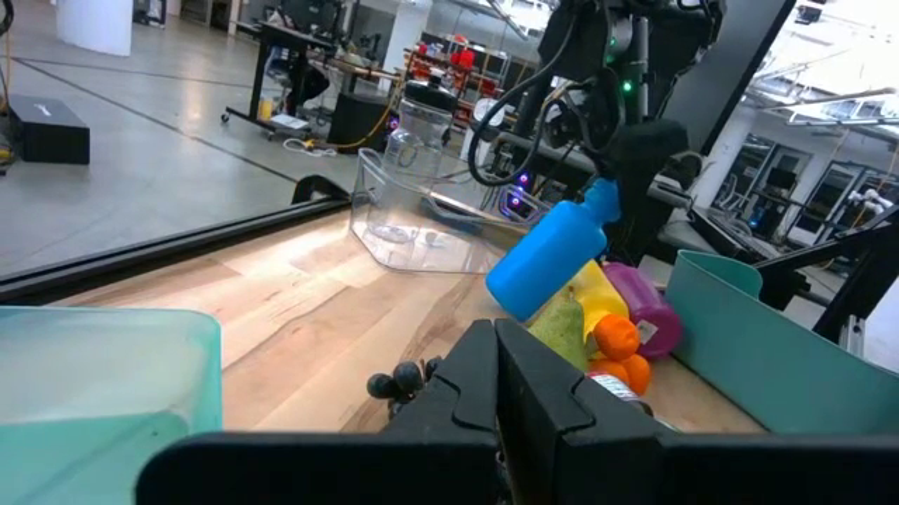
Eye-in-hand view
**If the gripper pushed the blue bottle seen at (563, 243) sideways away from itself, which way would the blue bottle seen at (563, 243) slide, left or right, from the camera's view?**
right

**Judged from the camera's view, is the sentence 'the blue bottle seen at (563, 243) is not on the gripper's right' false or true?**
false

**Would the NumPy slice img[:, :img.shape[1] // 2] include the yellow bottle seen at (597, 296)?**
no

